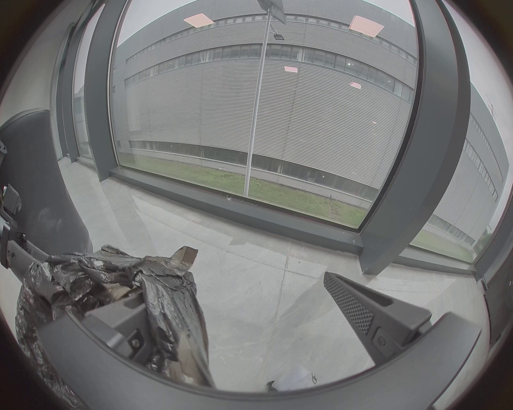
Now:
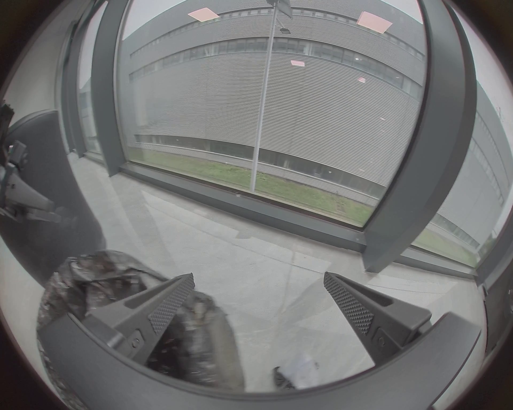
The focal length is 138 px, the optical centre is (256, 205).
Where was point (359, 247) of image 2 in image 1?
[355, 249]
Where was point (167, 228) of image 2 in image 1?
[156, 233]
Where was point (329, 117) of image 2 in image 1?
[320, 122]
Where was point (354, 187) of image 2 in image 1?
[348, 191]
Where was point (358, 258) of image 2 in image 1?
[354, 260]
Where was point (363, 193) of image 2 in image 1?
[356, 196]
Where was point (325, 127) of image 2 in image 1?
[317, 132]
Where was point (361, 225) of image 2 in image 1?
[356, 227]
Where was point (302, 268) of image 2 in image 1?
[296, 274]
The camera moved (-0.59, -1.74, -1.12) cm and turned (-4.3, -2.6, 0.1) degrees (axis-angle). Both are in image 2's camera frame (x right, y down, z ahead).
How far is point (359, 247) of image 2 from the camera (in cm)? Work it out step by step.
Match in image 1: (355, 249)
Lens distortion: too large to triangulate
Depth by eye ≈ 41.5 cm
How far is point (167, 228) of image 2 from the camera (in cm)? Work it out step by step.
Match in image 1: (156, 233)
Lens distortion: too large to triangulate
Depth by eye ≈ 41.7 cm
